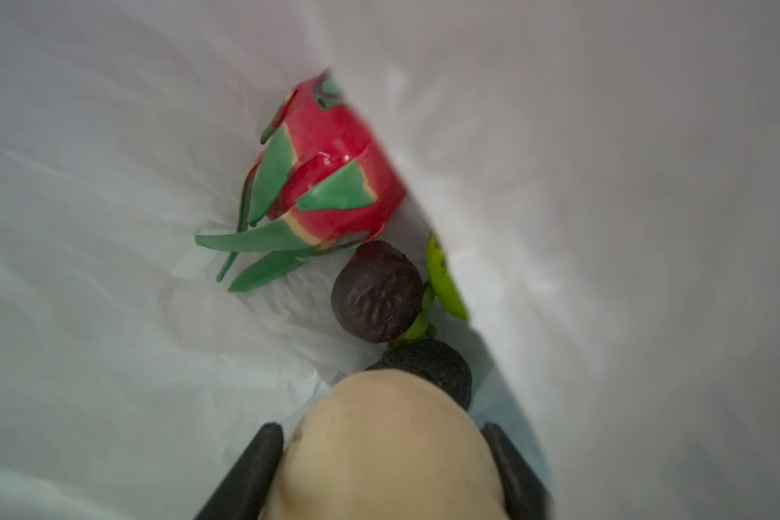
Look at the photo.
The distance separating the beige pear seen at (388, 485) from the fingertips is 25 millimeters.
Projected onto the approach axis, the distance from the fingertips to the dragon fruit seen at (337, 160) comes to 109 millimeters.
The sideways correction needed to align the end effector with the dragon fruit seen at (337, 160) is 20 millimeters left.
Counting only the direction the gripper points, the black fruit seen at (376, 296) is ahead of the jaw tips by 101 millimeters.
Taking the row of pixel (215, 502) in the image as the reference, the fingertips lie above it.
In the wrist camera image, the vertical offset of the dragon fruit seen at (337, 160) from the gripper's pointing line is 51 millimeters up.
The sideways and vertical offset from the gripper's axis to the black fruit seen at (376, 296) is 1 millimeter left and 20 millimeters down.
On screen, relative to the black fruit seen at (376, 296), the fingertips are lower.
